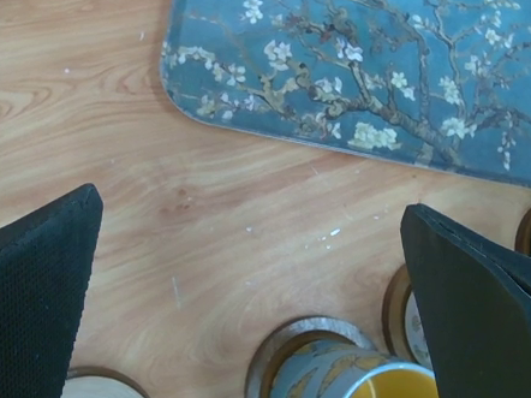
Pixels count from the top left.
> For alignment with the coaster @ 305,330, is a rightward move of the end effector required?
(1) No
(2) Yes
2
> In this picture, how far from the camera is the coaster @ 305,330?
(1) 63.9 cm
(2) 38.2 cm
2
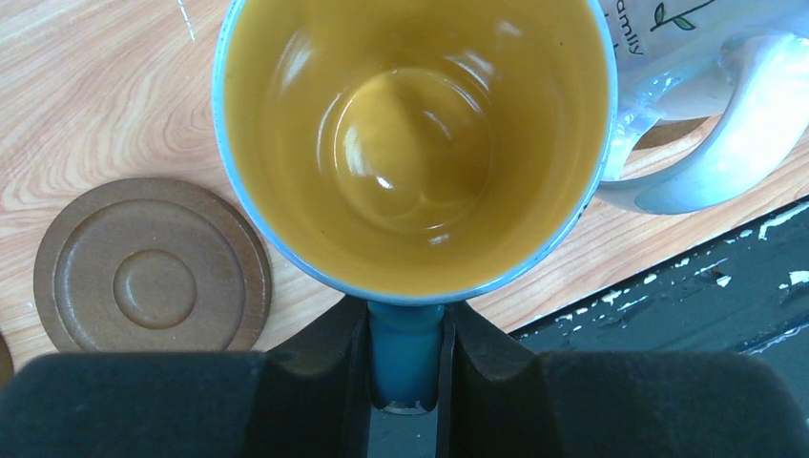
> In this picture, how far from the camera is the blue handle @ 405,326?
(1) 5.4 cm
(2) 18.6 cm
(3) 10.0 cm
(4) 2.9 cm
3
